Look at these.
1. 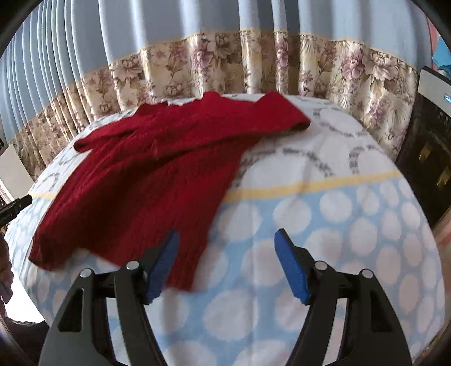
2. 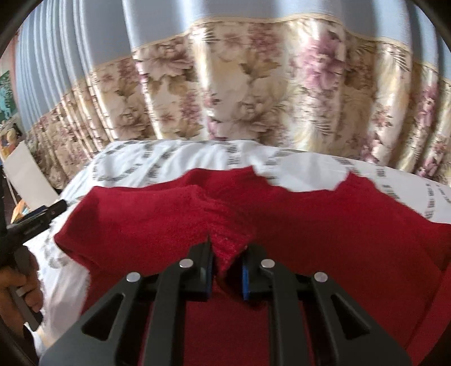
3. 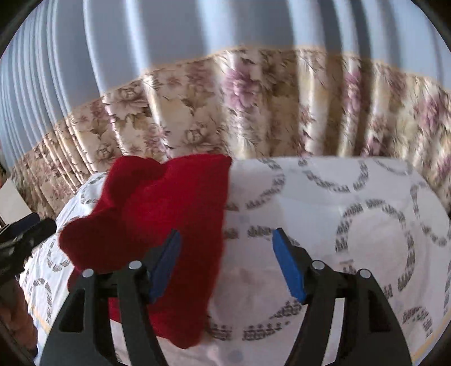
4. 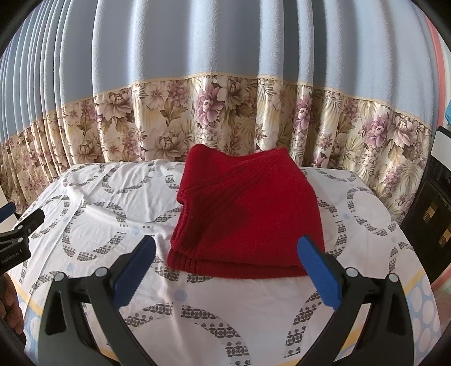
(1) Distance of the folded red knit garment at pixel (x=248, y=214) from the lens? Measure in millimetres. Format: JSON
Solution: {"value_mm": 226}
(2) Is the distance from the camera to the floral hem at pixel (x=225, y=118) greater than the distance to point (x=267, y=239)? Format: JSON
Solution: {"value": true}
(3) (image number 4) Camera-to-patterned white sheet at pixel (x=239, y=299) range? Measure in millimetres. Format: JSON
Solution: {"value_mm": 175}
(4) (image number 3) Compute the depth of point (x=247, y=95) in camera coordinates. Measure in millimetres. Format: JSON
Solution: {"value_mm": 369}
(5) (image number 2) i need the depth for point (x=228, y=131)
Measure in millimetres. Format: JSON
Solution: {"value_mm": 407}
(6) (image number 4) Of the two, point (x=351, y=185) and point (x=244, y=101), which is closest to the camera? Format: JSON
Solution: {"value": "point (x=351, y=185)"}
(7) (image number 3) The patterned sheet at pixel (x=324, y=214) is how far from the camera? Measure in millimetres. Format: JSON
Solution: {"value_mm": 230}
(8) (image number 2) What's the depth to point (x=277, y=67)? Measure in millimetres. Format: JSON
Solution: {"value_mm": 332}
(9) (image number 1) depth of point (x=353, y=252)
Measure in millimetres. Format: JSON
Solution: {"value_mm": 136}
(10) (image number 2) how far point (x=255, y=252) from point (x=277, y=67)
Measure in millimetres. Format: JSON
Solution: {"value_mm": 408}
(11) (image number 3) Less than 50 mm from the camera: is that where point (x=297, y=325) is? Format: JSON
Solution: {"value": false}
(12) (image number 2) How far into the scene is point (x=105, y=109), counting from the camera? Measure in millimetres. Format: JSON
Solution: {"value_mm": 461}
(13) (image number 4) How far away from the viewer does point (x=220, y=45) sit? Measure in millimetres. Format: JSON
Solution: {"value_mm": 380}
